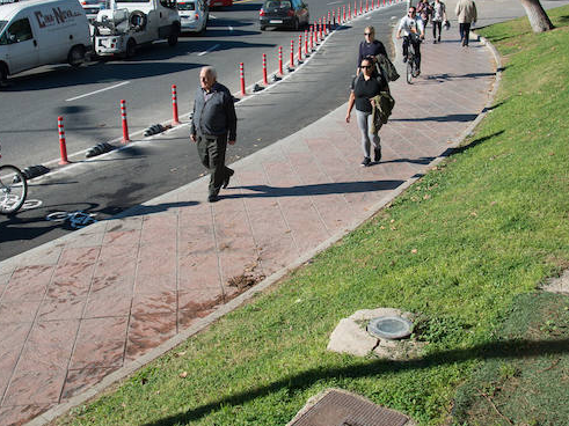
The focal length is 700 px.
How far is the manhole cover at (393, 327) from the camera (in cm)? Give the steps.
Edges: (366, 327), (414, 327)
Real size ≈ 35.0 cm
Apparent size = 414 − 366 = 48 px
Depth = focal length × real size ÷ apparent size = 700 × 35.0 ÷ 48 = 510.4 cm
